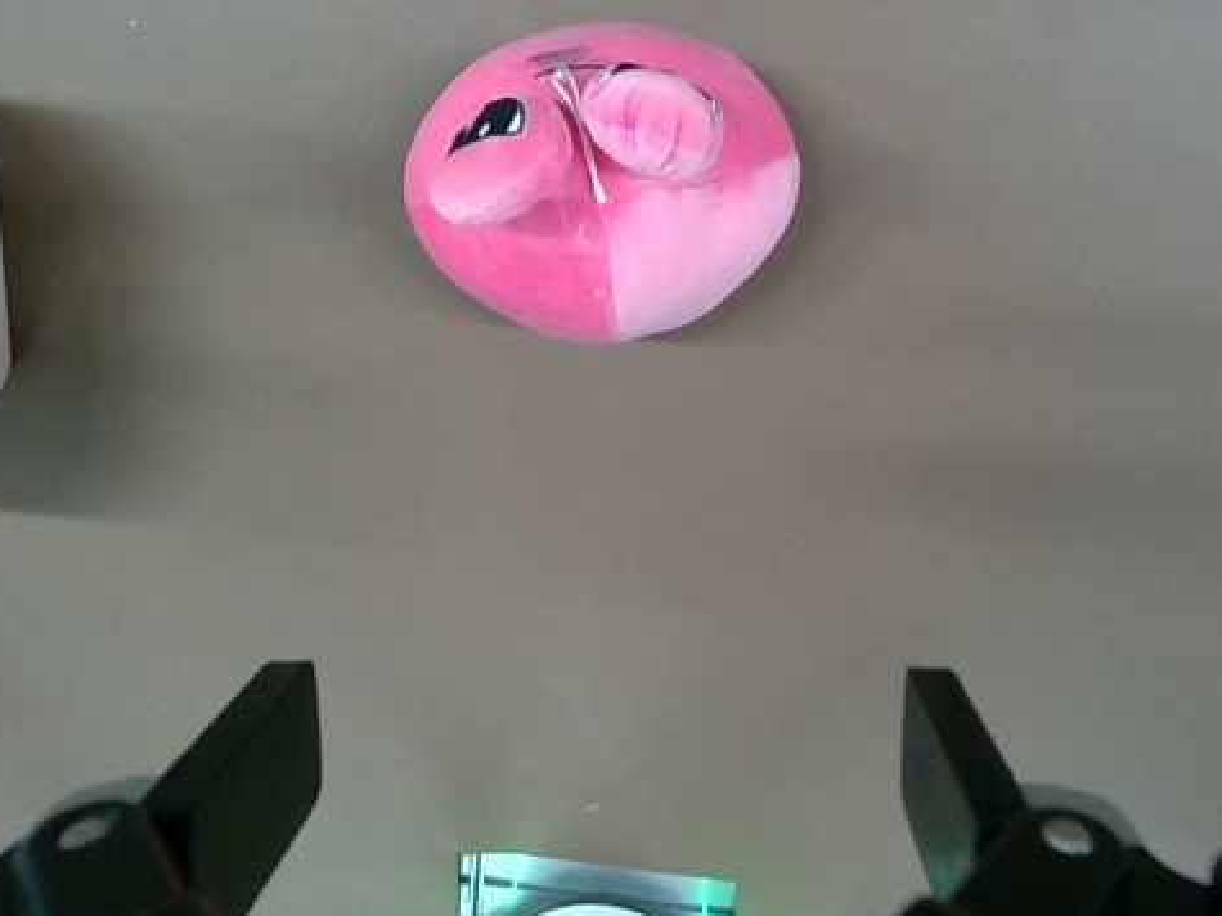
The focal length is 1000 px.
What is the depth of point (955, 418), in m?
0.586
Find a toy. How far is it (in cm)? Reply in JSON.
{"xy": [605, 173], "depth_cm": 40.4}
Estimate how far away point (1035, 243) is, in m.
0.555
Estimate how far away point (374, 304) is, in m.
0.583
